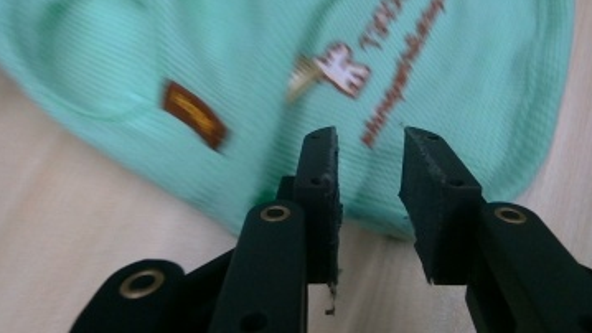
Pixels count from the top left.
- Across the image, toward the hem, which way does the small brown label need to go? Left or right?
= right
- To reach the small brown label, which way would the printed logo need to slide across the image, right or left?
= left
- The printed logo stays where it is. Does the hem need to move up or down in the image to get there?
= up
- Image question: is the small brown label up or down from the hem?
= up
